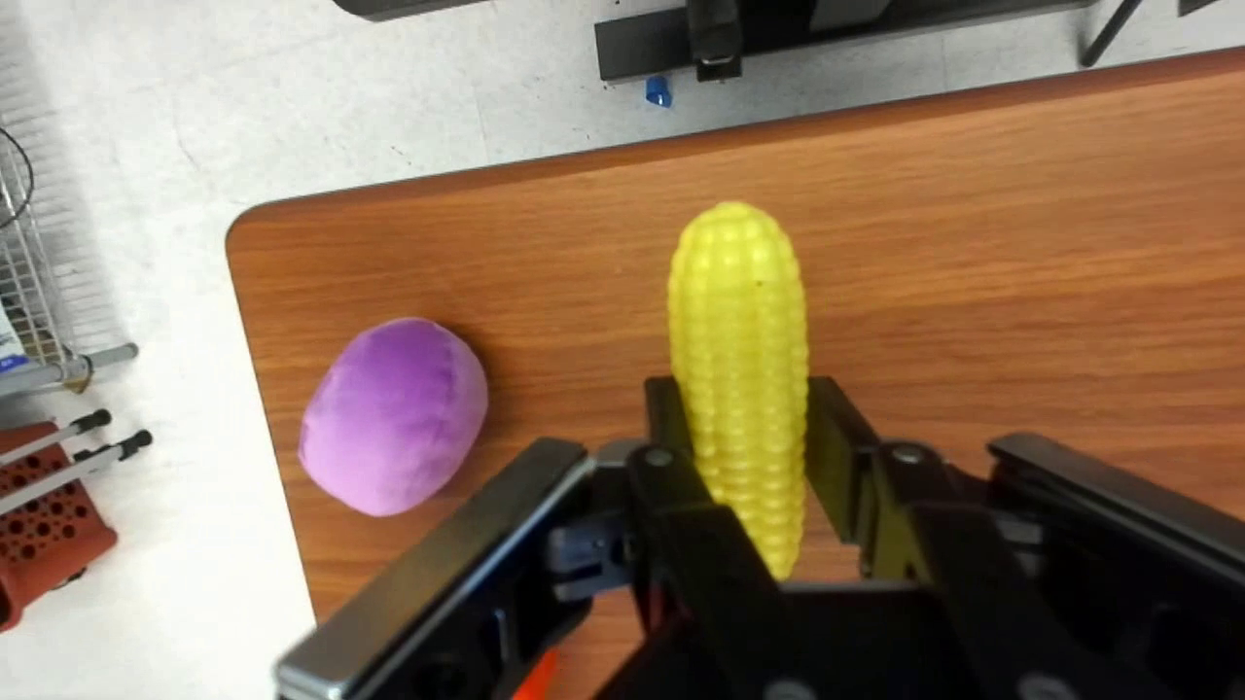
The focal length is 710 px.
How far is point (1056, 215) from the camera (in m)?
0.235
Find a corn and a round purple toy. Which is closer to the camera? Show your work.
Corn: pixel (736, 293), depth ≈ 15.5 cm
Round purple toy: pixel (400, 402), depth ≈ 23.1 cm
Comparison: 15.5 < 23.1
Closer to the camera: corn
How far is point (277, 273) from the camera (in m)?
0.295
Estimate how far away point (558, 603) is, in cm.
12.1
